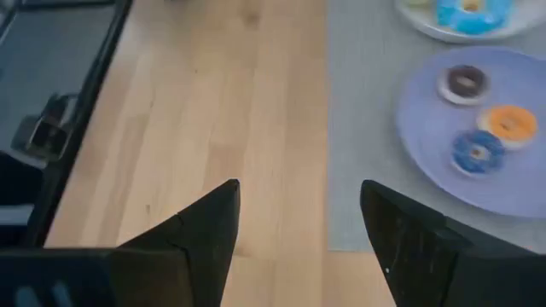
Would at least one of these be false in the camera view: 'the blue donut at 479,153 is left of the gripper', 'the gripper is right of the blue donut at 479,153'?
yes
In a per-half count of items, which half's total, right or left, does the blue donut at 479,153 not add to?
left
